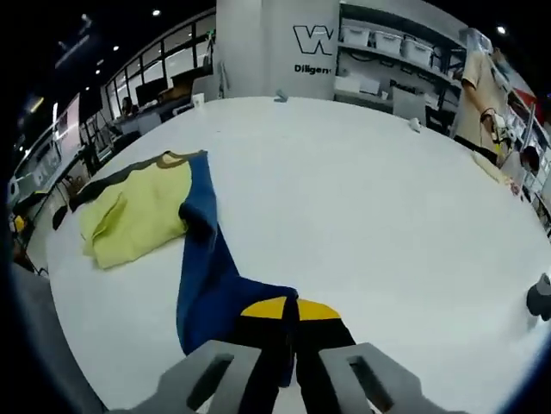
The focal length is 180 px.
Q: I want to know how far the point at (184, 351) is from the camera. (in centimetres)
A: 10.9cm
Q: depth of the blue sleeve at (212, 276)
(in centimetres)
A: 15.8cm
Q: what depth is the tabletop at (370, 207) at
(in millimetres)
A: 240mm
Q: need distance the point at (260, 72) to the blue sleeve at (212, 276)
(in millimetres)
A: 2572mm
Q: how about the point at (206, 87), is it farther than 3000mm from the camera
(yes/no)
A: no
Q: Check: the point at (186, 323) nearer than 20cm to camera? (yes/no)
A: yes
